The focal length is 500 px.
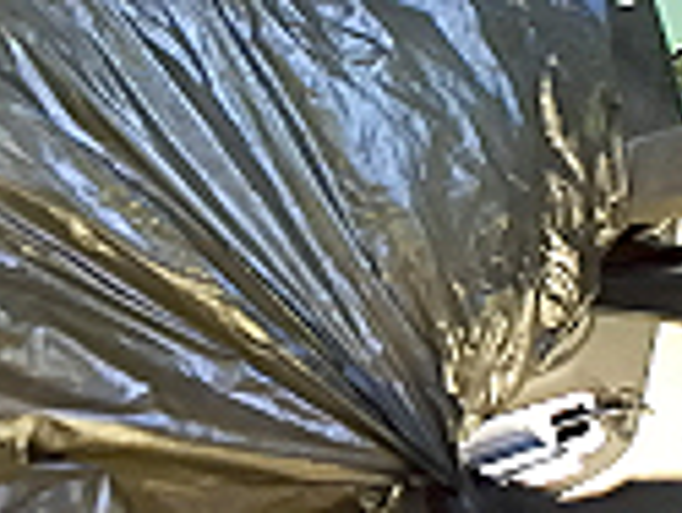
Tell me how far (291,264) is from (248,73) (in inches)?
2.10

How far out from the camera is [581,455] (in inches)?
18.83

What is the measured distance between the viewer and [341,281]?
137mm

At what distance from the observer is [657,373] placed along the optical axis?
517 mm

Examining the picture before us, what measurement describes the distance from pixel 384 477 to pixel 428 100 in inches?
4.20

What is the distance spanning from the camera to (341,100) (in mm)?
140

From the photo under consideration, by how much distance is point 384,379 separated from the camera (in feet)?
0.462

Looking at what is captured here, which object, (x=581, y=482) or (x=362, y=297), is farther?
(x=581, y=482)

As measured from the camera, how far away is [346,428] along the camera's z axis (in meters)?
0.128

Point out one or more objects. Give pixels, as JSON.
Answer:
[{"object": "trash bag", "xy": [199, 204]}]

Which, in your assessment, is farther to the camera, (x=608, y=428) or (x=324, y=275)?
(x=608, y=428)

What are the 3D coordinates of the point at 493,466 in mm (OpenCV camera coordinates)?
(141, 195, 455)

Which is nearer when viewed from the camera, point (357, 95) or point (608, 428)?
point (357, 95)

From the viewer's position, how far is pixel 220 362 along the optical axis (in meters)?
0.128

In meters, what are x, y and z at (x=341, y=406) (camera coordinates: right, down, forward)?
(0.000, 0.039, 0.128)

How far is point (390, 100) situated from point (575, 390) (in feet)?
1.450

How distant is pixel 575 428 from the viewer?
0.476 meters

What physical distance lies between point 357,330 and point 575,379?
42.3 centimetres
